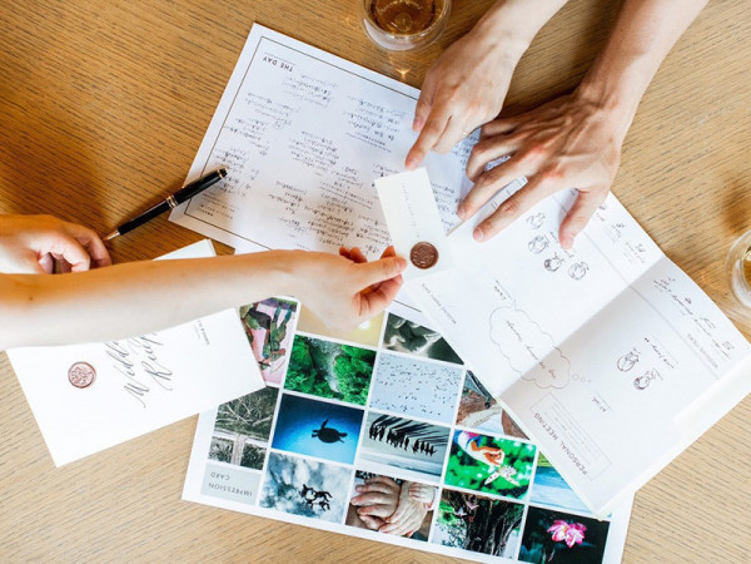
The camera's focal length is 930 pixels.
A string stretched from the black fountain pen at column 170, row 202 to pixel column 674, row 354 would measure 0.509m.
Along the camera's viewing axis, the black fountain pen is 0.903m out.
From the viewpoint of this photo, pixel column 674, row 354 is 0.904m away.
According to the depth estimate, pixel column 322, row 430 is 0.927m from the camera.
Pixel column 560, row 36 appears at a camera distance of 0.913m.
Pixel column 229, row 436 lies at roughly 0.926m from the camera.
